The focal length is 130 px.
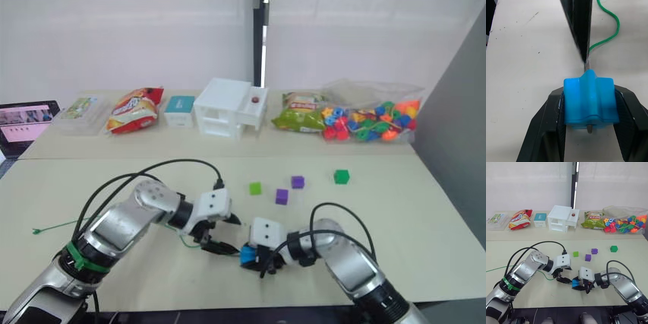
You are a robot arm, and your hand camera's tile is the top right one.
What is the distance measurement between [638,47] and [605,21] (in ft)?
0.141

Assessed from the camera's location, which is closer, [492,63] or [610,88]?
[610,88]

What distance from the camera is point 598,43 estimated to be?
11.9 centimetres

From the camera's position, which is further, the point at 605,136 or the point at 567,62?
the point at 567,62

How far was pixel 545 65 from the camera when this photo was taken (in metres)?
0.116

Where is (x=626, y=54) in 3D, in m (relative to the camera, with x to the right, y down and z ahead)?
(0.053, -0.023, 0.112)

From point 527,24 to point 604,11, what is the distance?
0.083 meters

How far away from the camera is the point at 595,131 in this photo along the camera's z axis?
0.088 m

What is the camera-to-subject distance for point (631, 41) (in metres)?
0.118

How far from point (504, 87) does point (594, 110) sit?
8.0 centimetres

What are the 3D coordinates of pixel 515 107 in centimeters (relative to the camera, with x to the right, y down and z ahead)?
(-3.9, 2.0, 10.3)

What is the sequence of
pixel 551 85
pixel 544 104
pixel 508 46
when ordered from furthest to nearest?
pixel 508 46
pixel 551 85
pixel 544 104

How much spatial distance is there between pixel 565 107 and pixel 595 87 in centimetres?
2.0

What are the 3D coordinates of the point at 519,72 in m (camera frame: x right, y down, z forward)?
(-0.040, -0.007, 0.116)

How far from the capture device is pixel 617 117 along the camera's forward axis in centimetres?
7.1

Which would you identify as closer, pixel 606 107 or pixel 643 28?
pixel 606 107

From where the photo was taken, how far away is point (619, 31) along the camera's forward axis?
0.407 feet

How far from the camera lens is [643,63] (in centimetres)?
10.8

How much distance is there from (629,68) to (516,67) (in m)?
0.097

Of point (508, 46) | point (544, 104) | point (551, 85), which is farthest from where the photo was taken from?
point (508, 46)

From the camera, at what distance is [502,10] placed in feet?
0.497

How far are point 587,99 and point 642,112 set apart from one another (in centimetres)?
2.8

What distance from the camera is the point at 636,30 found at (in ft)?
0.403
